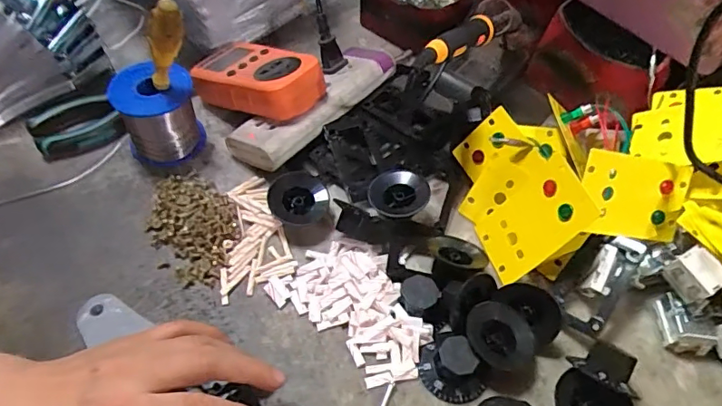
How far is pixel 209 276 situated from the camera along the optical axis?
1.268 feet

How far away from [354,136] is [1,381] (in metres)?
0.307

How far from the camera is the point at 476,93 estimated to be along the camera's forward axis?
471mm

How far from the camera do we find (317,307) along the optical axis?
37.7cm

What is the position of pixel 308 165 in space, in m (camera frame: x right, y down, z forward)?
(-0.045, -0.033, 0.449)

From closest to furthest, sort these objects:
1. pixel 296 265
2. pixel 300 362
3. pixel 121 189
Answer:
pixel 300 362, pixel 296 265, pixel 121 189

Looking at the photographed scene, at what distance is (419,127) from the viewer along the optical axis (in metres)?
0.476

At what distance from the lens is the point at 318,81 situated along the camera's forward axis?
426mm

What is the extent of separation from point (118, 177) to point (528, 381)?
358 millimetres

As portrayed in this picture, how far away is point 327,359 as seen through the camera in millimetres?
359

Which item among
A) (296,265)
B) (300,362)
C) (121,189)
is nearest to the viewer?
(300,362)

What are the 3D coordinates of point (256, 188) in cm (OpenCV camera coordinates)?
(-8.8, -1.2, 43.7)

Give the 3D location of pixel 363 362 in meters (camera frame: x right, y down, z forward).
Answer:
(0.002, 0.111, 0.358)

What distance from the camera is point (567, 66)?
1.607 ft

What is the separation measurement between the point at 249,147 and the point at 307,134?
4.9 centimetres

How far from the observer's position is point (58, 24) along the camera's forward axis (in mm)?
450

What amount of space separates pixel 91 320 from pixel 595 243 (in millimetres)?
366

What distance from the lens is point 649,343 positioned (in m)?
0.380

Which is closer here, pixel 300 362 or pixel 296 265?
pixel 300 362

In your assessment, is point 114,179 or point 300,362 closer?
point 300,362

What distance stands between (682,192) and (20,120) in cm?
54.6

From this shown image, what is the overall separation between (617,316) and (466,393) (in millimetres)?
137

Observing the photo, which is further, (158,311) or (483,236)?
(483,236)
